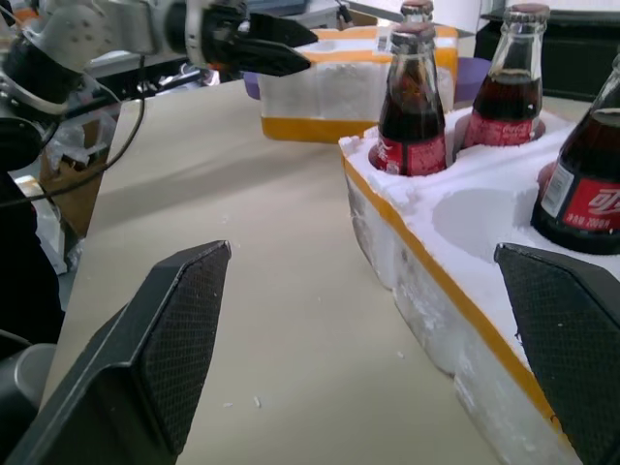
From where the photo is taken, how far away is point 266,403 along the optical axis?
25.9cm

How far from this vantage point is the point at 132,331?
2.38 inches

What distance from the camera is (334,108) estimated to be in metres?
0.476

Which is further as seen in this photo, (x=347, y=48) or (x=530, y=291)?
(x=347, y=48)

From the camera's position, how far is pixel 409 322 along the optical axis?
11.11 inches

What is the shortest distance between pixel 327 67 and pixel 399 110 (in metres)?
0.231

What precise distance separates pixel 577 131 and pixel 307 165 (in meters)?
0.322

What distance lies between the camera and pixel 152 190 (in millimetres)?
483

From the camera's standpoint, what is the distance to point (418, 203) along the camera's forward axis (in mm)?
239

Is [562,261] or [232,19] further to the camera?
[232,19]

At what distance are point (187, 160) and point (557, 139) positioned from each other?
0.434 meters

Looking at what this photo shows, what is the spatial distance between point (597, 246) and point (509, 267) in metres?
0.174

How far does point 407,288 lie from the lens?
262 millimetres

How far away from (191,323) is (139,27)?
39.3cm

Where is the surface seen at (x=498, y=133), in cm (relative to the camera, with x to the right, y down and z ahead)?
(14.3, -7.4, 28.1)

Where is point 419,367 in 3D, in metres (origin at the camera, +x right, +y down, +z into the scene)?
(0.079, 0.094, 0.265)

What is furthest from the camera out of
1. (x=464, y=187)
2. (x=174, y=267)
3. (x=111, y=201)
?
(x=111, y=201)

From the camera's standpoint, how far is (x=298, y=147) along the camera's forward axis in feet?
1.747

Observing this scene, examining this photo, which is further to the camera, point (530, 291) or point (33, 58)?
point (33, 58)

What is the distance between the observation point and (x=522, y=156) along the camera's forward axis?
0.877ft

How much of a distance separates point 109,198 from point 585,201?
488 mm

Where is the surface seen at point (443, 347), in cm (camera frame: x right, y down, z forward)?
(8.5, 7.1, 23.6)

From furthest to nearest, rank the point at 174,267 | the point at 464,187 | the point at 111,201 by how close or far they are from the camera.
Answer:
the point at 111,201
the point at 464,187
the point at 174,267
